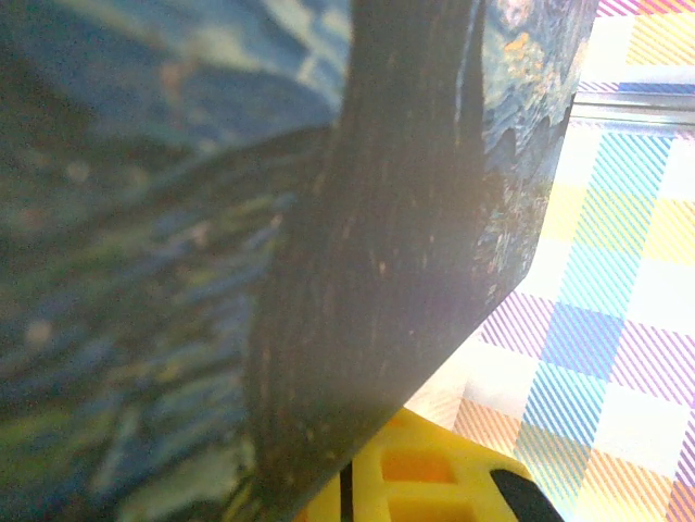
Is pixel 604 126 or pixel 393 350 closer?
pixel 393 350

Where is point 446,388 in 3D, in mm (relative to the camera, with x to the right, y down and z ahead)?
(113, 135, 454)

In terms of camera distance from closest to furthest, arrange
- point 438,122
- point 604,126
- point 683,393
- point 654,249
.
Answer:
point 438,122 < point 683,393 < point 654,249 < point 604,126

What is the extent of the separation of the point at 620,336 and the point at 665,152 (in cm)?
26.7

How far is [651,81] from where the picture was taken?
0.565 m

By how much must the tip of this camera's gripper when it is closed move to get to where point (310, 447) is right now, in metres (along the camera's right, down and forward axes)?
(-0.005, -0.012, -0.039)

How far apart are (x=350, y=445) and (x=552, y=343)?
2.019 ft

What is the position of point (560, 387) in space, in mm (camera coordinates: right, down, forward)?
(301, 172, 580)

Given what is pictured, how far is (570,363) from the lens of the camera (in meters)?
0.582

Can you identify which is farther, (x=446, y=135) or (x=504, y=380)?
(x=504, y=380)

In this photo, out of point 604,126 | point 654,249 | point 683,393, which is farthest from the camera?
point 604,126

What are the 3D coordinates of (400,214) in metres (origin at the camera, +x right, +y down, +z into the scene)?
(0.008, -0.007, 0.059)

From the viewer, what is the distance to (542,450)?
57.2 centimetres

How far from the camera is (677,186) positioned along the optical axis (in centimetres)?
57.7

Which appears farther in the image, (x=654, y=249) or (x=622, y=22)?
(x=654, y=249)

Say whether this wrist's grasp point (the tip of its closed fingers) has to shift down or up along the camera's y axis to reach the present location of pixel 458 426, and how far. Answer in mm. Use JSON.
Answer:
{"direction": "down", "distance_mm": 205}

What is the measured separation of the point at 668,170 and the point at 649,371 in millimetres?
277

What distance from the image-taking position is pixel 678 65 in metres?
0.527

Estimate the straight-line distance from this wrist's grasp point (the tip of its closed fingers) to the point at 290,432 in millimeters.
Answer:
46

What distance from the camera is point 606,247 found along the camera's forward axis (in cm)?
59.6

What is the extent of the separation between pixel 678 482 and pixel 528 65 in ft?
2.097

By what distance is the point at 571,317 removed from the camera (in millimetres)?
595

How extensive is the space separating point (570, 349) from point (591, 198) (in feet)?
0.728

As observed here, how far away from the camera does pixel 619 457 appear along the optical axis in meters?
0.536

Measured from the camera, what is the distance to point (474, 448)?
6.9cm

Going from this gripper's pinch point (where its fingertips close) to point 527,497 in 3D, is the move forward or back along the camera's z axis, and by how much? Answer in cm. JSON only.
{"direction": "back", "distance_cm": 3.7}

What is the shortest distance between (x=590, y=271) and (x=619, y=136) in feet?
0.679
